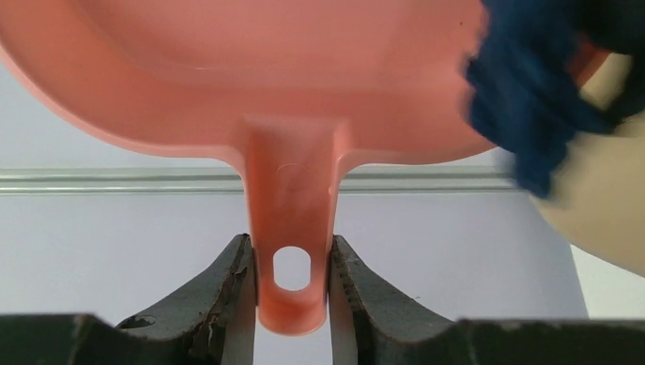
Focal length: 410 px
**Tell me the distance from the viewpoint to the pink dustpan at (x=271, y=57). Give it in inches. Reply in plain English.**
The z-distance from the camera to the pink dustpan at (x=271, y=57) is 4.7 in.

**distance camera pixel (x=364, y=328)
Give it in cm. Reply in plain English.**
The distance between the lens and pixel (x=364, y=328) is 6.7 cm.

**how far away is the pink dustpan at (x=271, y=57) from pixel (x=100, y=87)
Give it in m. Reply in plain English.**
The pink dustpan at (x=271, y=57) lies at a distance from pixel (x=100, y=87) of about 0.047 m.

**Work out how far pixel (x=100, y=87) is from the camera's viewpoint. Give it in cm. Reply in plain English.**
Along the camera's viewing axis, pixel (x=100, y=87) is 10.5 cm out.

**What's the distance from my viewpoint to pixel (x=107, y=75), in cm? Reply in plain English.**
Pixel (x=107, y=75) sits 10.8 cm from the camera.

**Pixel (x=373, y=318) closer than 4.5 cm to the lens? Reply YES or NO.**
NO

